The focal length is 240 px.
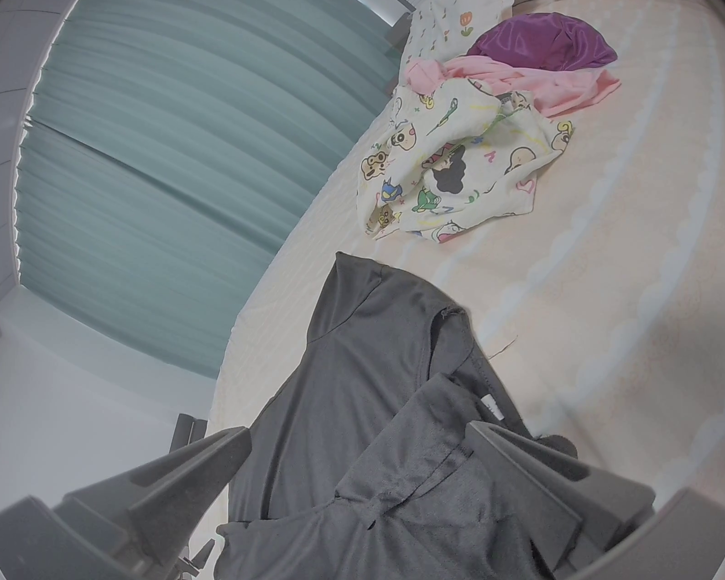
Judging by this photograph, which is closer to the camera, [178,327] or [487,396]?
[487,396]

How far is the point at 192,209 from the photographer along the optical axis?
4.298 feet

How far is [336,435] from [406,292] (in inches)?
6.87

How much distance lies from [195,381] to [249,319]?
1809 mm

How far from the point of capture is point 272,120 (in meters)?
1.167

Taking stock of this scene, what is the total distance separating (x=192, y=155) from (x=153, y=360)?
2033mm

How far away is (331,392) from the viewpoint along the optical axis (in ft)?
0.892

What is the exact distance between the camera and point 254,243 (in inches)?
61.42

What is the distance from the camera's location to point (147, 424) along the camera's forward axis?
144.8 cm

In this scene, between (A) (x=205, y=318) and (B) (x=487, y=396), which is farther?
(A) (x=205, y=318)

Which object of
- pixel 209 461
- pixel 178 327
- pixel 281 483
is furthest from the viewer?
pixel 178 327

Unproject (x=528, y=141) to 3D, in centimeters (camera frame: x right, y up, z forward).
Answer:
(15.4, 14.0, 17.5)

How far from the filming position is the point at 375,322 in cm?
27.7

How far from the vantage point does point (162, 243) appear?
136.7 centimetres

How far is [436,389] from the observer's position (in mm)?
162

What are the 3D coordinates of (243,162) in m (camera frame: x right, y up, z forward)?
(-0.712, 0.788, 1.253)

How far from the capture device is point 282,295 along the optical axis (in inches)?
28.18

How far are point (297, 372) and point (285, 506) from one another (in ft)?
0.652

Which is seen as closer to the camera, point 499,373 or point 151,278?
point 499,373

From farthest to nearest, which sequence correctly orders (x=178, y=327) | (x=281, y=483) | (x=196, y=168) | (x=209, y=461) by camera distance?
(x=178, y=327), (x=196, y=168), (x=281, y=483), (x=209, y=461)

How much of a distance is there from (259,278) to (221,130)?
1057 mm

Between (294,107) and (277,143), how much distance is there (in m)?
0.235

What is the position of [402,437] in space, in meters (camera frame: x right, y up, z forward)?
(0.033, -0.117, 0.167)
